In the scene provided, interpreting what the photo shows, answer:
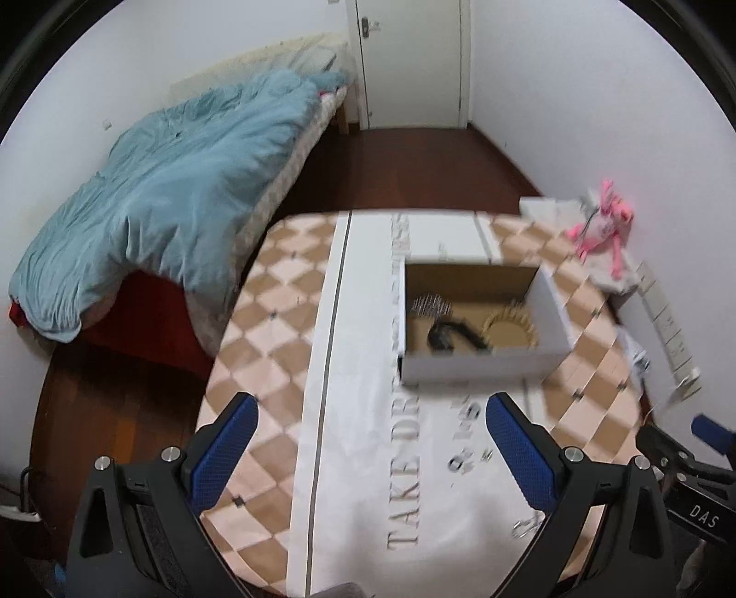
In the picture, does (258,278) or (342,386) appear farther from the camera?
(258,278)

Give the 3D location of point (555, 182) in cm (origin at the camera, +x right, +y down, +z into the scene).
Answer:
(86.8, -60.6, 100.7)

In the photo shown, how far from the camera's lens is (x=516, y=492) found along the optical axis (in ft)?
0.69

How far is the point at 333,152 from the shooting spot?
1752mm

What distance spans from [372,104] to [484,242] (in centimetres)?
215.3

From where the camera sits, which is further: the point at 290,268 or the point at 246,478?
the point at 290,268

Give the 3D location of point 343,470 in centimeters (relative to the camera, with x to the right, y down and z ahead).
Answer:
(-2.5, 15.5, 24.6)

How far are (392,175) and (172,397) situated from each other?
150.2cm

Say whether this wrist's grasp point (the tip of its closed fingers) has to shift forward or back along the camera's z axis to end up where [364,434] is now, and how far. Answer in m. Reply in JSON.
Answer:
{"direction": "forward", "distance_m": 0.137}

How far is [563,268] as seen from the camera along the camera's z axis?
0.38 meters

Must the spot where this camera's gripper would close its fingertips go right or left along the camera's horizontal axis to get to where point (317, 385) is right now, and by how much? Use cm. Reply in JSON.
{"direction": "left", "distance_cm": 5.8}

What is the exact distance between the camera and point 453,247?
0.42 meters

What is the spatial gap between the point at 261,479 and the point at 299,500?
0.153 ft

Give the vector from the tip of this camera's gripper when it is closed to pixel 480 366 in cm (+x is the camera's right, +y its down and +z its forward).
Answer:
(10.8, 1.8, 12.6)

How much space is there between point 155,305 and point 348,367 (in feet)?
1.38

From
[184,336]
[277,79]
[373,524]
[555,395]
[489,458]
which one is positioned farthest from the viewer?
[277,79]

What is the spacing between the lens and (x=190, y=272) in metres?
0.36

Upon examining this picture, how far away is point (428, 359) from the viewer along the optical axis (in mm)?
244

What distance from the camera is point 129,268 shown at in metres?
0.35

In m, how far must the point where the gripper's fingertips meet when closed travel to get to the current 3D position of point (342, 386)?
0.18

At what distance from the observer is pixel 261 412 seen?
28.5cm

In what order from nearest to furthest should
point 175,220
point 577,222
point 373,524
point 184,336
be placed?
point 373,524
point 175,220
point 184,336
point 577,222

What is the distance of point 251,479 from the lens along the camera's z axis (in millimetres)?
240

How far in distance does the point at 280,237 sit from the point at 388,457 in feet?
1.29

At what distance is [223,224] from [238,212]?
0.184 feet

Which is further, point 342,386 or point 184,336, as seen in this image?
point 184,336

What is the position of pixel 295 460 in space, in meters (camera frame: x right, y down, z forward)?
(-0.076, 0.151, 0.253)
